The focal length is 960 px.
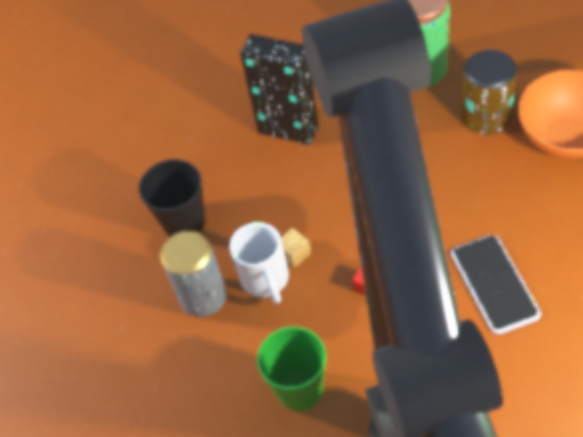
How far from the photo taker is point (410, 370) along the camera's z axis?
2.232 ft

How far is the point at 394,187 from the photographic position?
69.3 cm

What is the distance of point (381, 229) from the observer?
69.8 cm

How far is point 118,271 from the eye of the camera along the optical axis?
1.39 metres

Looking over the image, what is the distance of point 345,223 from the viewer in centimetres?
138.6

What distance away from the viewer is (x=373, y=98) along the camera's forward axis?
2.285 feet
